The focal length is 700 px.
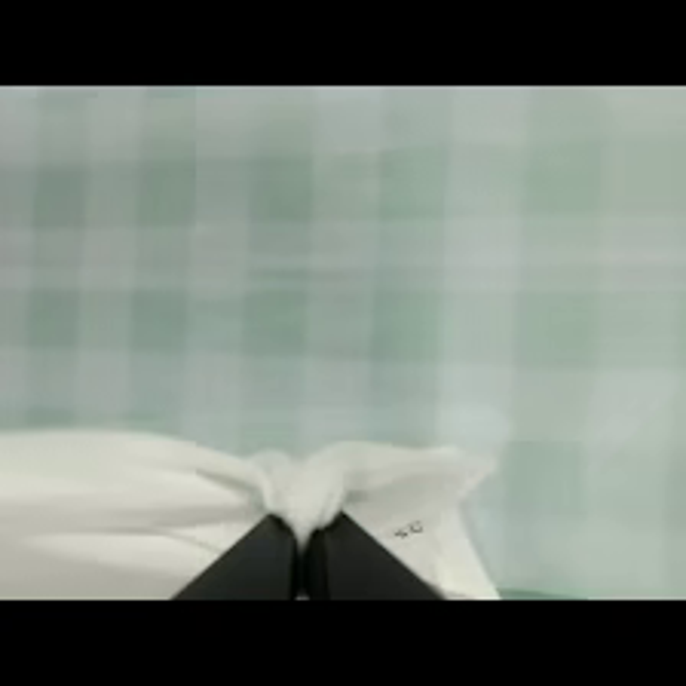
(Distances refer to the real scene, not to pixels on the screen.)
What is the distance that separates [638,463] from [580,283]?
9.9cm

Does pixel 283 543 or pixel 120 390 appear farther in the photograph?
pixel 120 390

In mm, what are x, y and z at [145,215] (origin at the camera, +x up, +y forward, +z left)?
(107, 452, 98)

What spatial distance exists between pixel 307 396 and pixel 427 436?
0.242ft

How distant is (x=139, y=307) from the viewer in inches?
17.65

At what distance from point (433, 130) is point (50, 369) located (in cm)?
28.6

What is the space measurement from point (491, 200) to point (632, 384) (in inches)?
4.93

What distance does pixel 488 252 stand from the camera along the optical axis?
392mm

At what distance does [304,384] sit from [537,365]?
0.132 metres

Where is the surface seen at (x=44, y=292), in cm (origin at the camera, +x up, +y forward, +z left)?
(5.9, 46.8, 16.9)

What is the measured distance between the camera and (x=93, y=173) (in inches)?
18.22

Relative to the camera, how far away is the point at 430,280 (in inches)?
15.77

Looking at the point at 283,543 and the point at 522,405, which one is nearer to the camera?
the point at 283,543

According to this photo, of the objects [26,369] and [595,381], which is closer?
[595,381]

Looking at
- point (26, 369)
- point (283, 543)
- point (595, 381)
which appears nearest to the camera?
point (283, 543)

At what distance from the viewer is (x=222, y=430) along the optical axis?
43.4 centimetres

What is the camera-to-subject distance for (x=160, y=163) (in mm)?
451

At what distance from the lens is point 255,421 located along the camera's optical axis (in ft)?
1.402

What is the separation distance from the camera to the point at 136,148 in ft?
1.494

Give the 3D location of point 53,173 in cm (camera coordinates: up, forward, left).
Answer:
(13.9, 47.0, 16.3)

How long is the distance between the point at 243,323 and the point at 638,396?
224mm

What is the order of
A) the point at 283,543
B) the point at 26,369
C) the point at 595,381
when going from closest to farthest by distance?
the point at 283,543 → the point at 595,381 → the point at 26,369

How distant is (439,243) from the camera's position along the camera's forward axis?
400 millimetres
